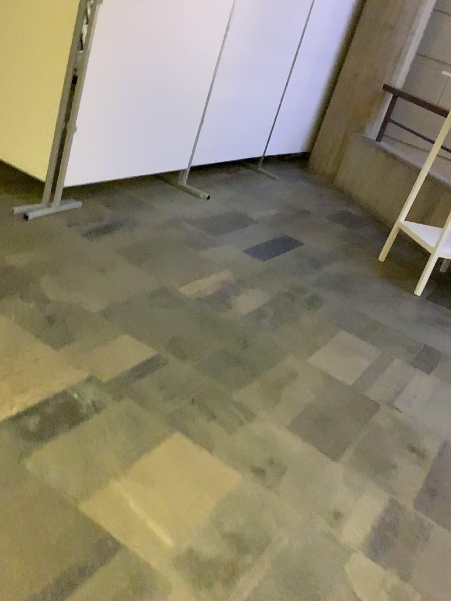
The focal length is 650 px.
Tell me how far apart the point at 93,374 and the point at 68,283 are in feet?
2.09

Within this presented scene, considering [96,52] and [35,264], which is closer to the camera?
[35,264]

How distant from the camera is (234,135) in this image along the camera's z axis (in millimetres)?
4715

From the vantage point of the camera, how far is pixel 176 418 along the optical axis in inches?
83.3

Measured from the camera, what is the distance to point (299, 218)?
4.52 meters

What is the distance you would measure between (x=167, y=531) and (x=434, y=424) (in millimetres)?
1292

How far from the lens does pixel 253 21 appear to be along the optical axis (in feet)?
13.8

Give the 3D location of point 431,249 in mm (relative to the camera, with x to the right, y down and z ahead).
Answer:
(1223, -306, 3879)

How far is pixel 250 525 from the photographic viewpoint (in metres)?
1.79

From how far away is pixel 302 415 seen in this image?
7.67ft

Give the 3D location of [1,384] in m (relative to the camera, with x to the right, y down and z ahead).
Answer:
(-0.68, 0.25, 2.00)

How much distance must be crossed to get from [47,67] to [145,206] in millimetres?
989

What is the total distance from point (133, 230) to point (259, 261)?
70cm

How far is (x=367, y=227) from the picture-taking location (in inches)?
189

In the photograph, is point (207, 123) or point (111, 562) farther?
point (207, 123)

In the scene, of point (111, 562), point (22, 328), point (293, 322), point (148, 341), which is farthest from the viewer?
point (293, 322)

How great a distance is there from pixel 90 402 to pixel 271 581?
0.76 m

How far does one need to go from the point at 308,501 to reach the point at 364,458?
0.35 meters

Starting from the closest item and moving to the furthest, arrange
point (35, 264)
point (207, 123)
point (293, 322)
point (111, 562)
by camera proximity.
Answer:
point (111, 562), point (35, 264), point (293, 322), point (207, 123)

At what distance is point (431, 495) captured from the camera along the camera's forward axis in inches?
84.7

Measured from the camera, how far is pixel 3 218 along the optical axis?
308cm

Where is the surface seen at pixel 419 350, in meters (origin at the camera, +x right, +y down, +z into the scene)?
(0.92, 0.24, 3.14)

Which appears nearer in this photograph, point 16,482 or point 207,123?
point 16,482
